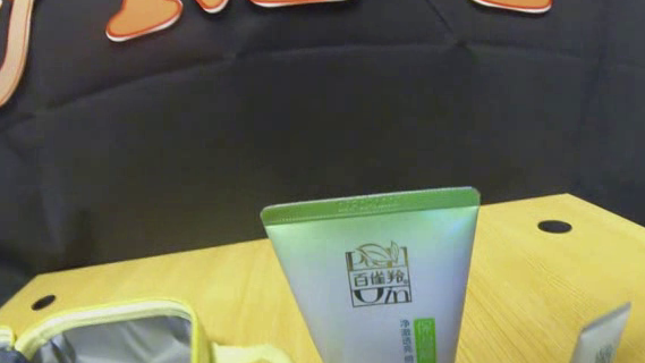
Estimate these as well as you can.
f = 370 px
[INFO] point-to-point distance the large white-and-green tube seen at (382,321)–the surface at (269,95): 47.9 cm
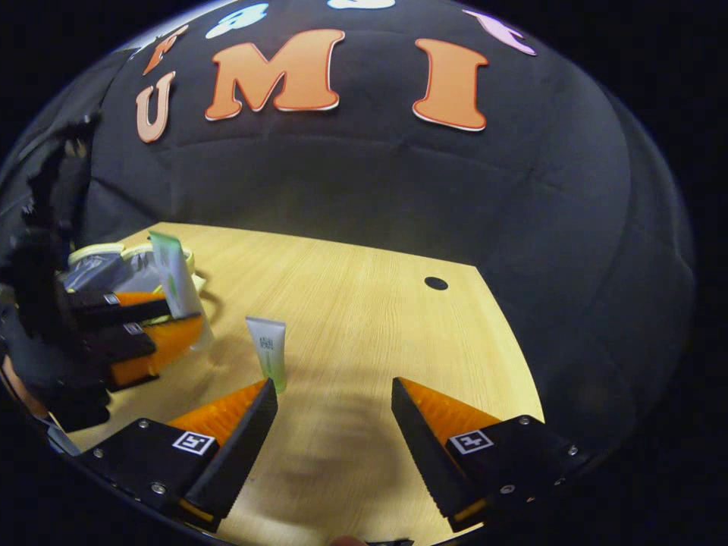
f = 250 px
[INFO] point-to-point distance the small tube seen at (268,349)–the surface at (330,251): 40.2 cm
